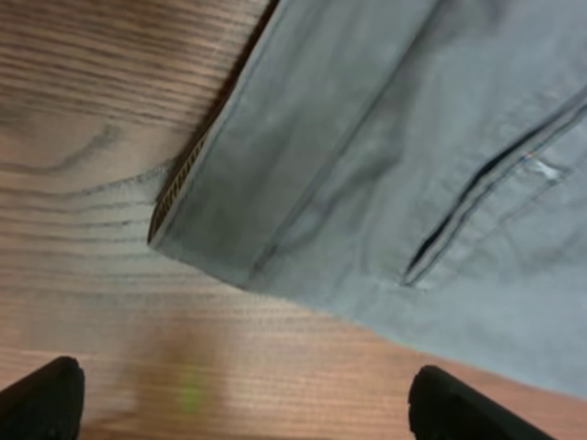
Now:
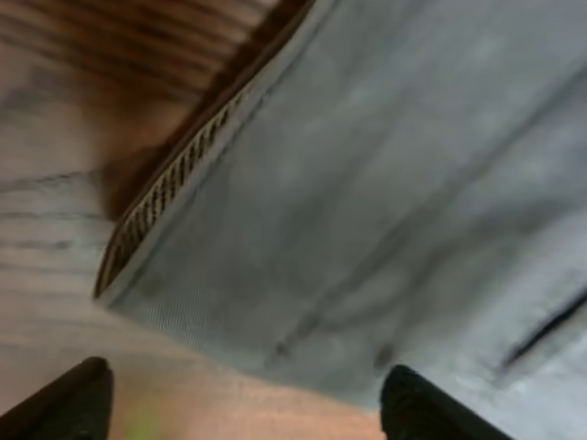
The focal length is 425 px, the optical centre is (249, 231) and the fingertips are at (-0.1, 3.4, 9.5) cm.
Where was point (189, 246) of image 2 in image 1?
[198, 213]
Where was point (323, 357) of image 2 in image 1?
[284, 270]
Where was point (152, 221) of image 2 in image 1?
[174, 199]
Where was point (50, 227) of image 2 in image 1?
[117, 212]
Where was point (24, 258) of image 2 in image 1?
[103, 233]
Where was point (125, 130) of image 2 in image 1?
[156, 151]
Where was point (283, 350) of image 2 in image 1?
[258, 267]
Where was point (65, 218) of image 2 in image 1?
[126, 205]
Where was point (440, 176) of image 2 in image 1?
[323, 155]
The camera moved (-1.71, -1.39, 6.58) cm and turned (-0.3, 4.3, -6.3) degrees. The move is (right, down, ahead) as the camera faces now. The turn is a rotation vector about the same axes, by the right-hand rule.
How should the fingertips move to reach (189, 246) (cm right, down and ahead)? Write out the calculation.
Match in image 1: (198, 213)
Lens distortion: small
With the camera's turn undone = (198, 213) rotated by (0.3, -4.3, 6.3) degrees = (168, 203)
Parallax in y = 203 - 246 = -43 px
Pixels from centre = 203 - 231 = -28 px
Depth = (focal length × move down - pixels from centre × move ahead) / parallax = (425 × (-1.39) - (-28) × 6.58) / (-43) = (-590.75 - (-184.24)) / (-43) = -406.51 / (-43) = 9.5 cm
Right of the camera = (x - centre x) × depth / focal length = (189 - 249) × 9.5 / 425 = -1.3 cm
Down from the camera = (y - centre y) × depth / focal length = (246 - 231) × 9.5 / 425 = 0.3 cm
From the fingertips = (right, down, depth) - fingertips = (-1.3, 0.3, 9.5) - (-0.1, 3.4, 9.5) = (-1.2, -3.1, 0.0) cm
If I closed now, would that point be between the fingertips? no
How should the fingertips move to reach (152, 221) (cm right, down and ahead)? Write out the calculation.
Match in image 1: (174, 199)
Lens distortion: small
With the camera's turn undone = (174, 199) rotated by (0.3, -4.3, 6.3) degrees = (145, 186)
Parallax in y = 186 - 221 = -35 px
Pixels from centre = 186 - 231 = -45 px
Depth = (focal length × move down - pixels from centre × move ahead) / parallax = (425 × (-1.39) - (-45) × 6.58) / (-35) = (-590.75 - (-296.1)) / (-35) = -294.65 / (-35) = 8.4 cm
Right of the camera = (x - centre x) × depth / focal length = (152 - 249) × 8.4 / 425 = -1.9 cm
Down from the camera = (y - centre y) × depth / focal length = (221 - 231) × 8.4 / 425 = -0.2 cm
From the fingertips = (right, down, depth) - fingertips = (-1.9, -0.2, 8.4) - (-0.1, 3.4, 9.5) = (-1.8, -3.6, -1.1) cm
If I closed now, would that point be between the fingertips? no
